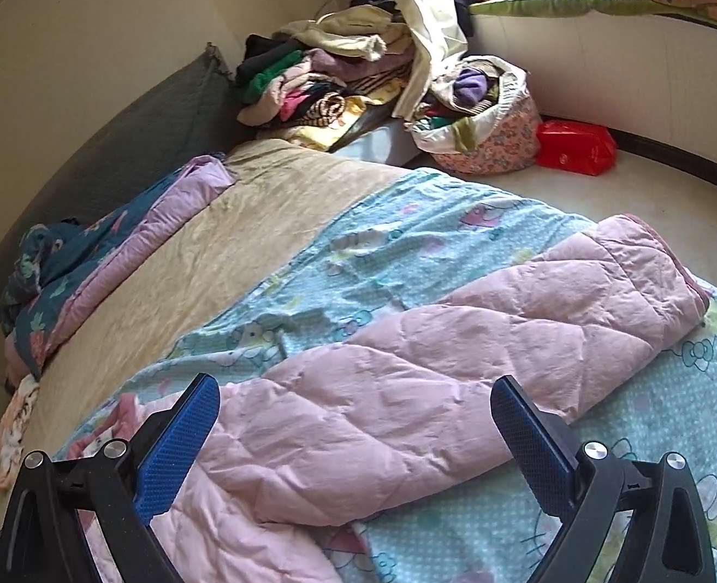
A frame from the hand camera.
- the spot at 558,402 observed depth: 198 mm
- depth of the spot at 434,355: 274 mm
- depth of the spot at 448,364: 262 mm
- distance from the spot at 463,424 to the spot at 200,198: 1113 mm
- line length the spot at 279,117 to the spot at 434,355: 1454 mm
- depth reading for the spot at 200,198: 1038 mm
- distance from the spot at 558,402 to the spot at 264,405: 255 mm
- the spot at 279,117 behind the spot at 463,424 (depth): 1157 mm
